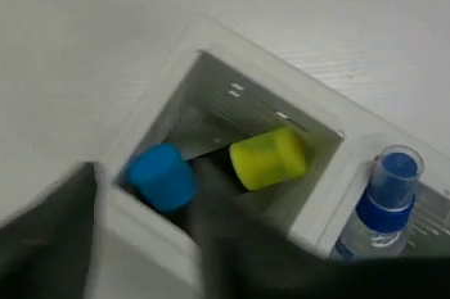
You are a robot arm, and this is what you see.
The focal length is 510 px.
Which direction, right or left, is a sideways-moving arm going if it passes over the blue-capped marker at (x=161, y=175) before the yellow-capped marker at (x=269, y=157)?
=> Right
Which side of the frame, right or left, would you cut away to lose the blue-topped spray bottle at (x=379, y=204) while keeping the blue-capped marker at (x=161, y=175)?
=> Right
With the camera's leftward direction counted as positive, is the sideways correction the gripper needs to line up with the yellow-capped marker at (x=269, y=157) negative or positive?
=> Negative
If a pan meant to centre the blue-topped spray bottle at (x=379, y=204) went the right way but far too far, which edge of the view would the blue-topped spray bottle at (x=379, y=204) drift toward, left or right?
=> Left
